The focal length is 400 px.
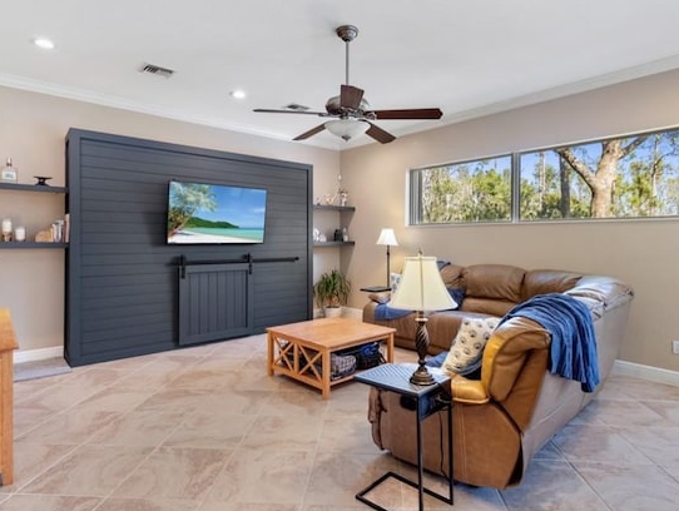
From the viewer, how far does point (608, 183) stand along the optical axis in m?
4.14

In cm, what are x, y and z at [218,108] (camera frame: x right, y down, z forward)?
(-152, -185, 498)

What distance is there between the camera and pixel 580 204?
170 inches

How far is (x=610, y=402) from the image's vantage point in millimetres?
3287

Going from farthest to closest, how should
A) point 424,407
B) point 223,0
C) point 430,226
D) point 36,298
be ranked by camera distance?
point 430,226 > point 36,298 > point 223,0 > point 424,407

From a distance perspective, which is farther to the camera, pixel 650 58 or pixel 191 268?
pixel 191 268

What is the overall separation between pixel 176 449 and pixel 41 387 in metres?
1.89

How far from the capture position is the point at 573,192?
14.4 ft

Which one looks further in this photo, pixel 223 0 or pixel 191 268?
pixel 191 268

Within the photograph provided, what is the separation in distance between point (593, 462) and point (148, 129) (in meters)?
5.42

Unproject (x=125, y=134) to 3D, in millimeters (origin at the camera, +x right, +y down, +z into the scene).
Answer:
(-2544, -1446, 4751)

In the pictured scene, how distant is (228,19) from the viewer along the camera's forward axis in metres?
2.92

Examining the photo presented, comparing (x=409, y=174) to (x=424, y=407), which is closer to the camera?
(x=424, y=407)

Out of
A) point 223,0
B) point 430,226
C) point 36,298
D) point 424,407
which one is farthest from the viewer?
point 430,226

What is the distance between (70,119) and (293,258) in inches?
124

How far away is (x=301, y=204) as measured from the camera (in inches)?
236

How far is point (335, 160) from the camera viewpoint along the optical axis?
6.94m

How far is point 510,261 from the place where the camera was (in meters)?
4.81

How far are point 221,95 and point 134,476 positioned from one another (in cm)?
381

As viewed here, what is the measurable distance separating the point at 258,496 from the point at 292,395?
4.41 ft

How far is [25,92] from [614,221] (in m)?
6.20

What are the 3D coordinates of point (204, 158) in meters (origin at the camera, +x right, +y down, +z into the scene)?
(-1.71, -1.24, 5.06)

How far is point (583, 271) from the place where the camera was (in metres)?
4.20
